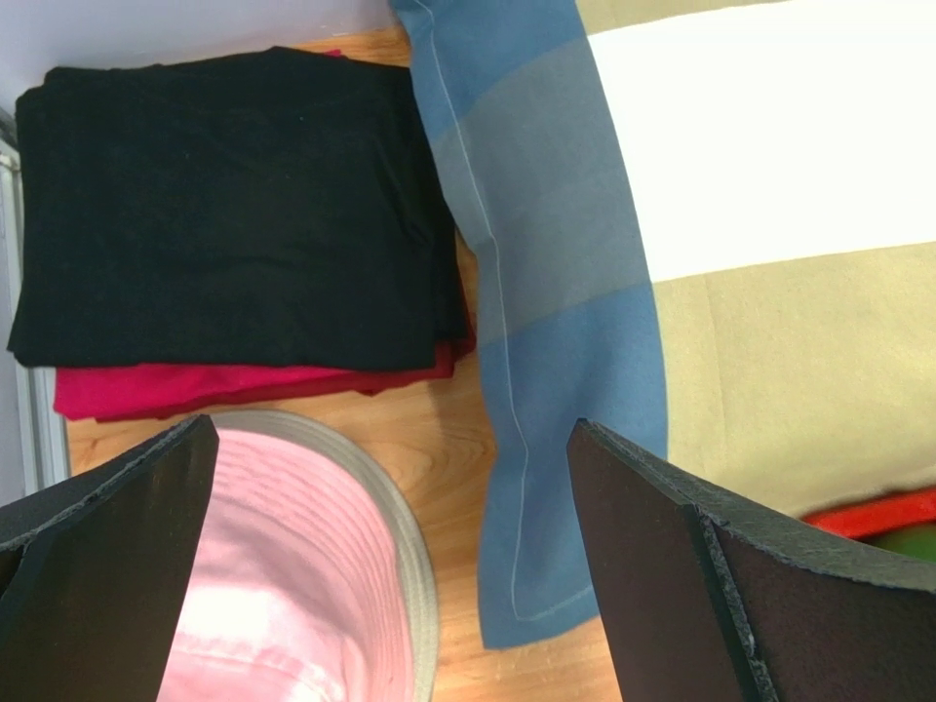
distance from fingertips to the pink hat near (291, 571): 17.5 cm
